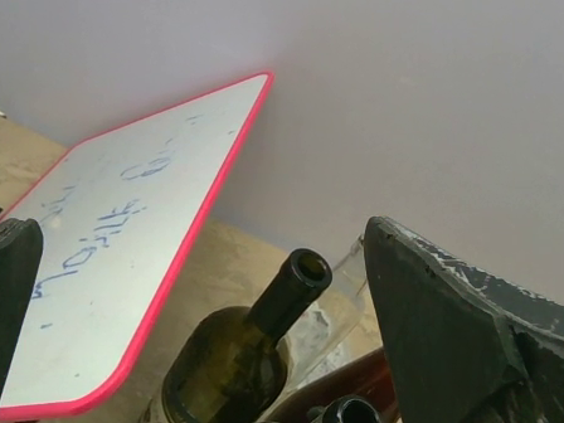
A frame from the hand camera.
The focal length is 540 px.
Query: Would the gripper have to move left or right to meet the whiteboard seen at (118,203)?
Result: left
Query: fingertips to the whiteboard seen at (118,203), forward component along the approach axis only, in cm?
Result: 18.6 centimeters
